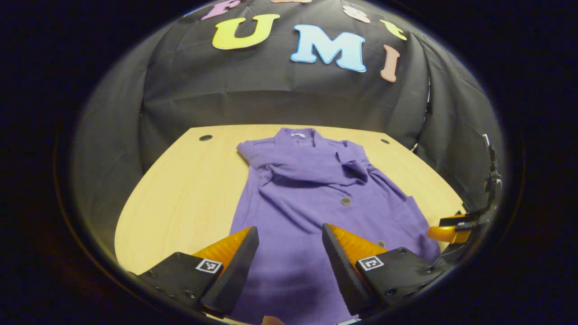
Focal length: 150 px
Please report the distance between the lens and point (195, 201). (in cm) 26.0 cm
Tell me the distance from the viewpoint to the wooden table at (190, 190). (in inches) 11.3 in
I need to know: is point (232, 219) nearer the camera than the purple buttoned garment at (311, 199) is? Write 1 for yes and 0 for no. 1
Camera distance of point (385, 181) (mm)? 323 mm
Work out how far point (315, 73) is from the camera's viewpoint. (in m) 0.539 m
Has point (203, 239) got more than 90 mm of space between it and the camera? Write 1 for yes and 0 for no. 1
